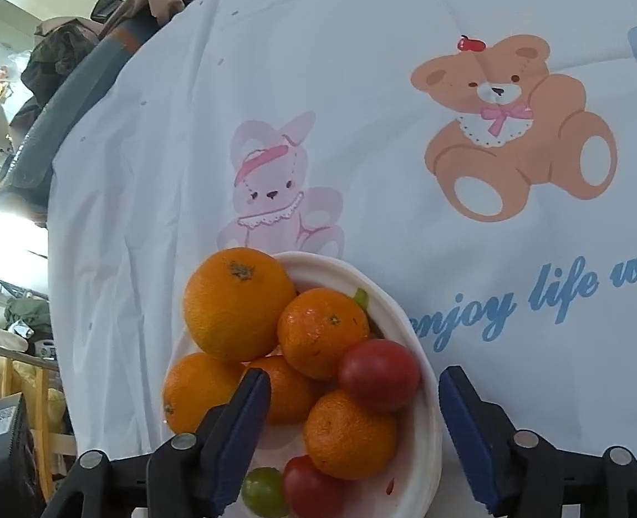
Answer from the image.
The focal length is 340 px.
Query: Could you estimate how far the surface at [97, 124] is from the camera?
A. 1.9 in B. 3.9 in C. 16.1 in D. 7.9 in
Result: C
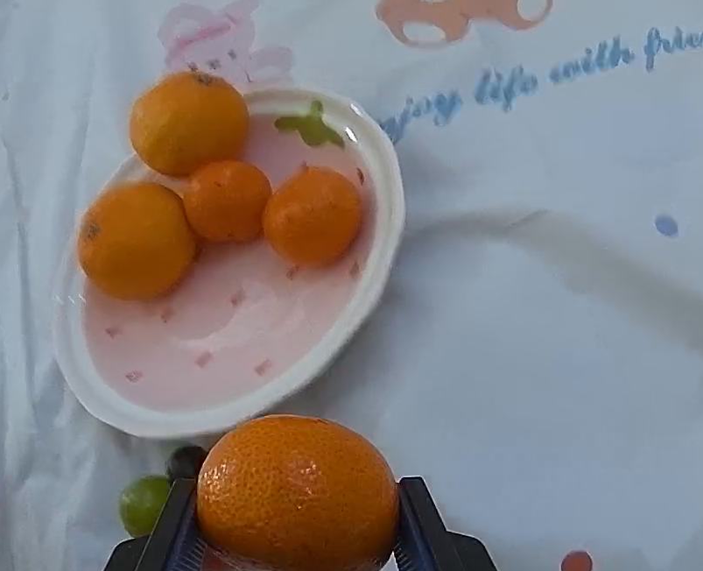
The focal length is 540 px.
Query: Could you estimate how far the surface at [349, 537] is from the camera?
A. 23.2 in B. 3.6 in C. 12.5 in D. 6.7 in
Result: B
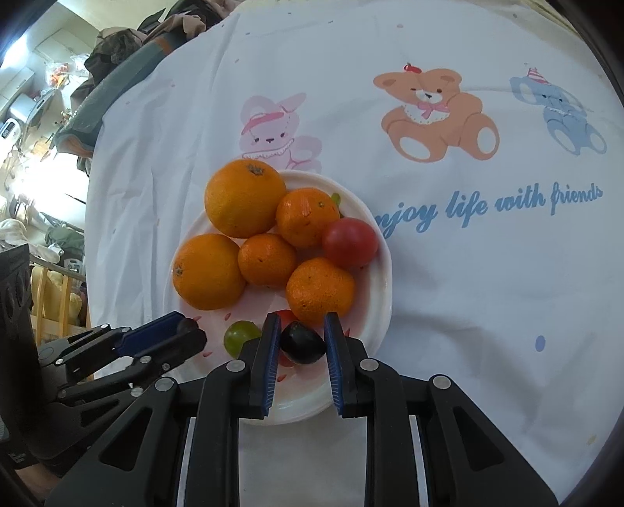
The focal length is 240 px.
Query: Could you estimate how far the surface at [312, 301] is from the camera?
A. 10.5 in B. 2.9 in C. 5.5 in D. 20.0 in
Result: C
